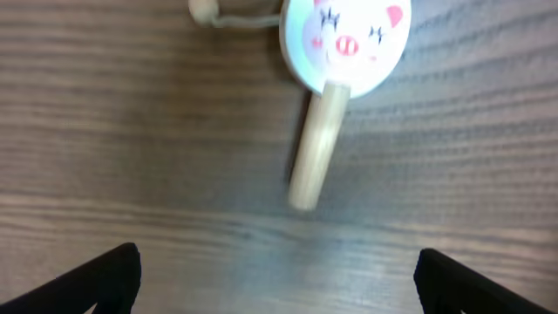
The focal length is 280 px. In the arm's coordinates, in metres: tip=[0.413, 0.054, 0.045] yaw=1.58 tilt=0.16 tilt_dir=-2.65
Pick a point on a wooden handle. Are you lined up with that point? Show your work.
Wooden handle: at (326, 110)
Spot straight below the gripper: (286, 190)
Gap right in the image: about 0.016 m
Gap up in the image: about 0.044 m
Image right, in the arm's axes = (cos(yaw), sin(yaw)) = (cos(1.58), sin(1.58)) = (-0.009, 1.000)
Image up, in the arm's axes = (-sin(yaw), cos(yaw)) = (-1.000, -0.009)
Move = gap right * image right + gap up * image up = 0.016 * (-0.009, 1.000) + 0.044 * (-1.000, -0.009) = (-0.044, 0.016) m
Goal = tip + move = (0.413, 0.054) + (-0.044, 0.016) = (0.369, 0.070) m
Distance to move = sqrt((-0.044)^2 + 0.016^2) = 0.047 m
Lined up (within 0.02 m)? 0.047 >= 0.02, so no
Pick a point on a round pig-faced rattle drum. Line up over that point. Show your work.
Round pig-faced rattle drum: at (343, 35)
Spot straight below the gripper: (286, 190)
Gap right in the image: about 0.022 m
Gap up in the image: about 0.073 m
Image right, in the arm's axes = (cos(yaw), sin(yaw)) = (cos(1.58), sin(1.58)) = (-0.009, 1.000)
Image up, in the arm's axes = (-sin(yaw), cos(yaw)) = (-1.000, -0.009)
Move = gap right * image right + gap up * image up = 0.022 * (-0.009, 1.000) + 0.073 * (-1.000, -0.009) = (-0.073, 0.021) m
Goal = tip + move = (0.413, 0.054) + (-0.073, 0.021) = (0.340, 0.075) m
Distance to move = sqrt((-0.073)^2 + 0.021^2) = 0.076 m
Lined up already (within 0.02 m)? 0.076 >= 0.02, so no
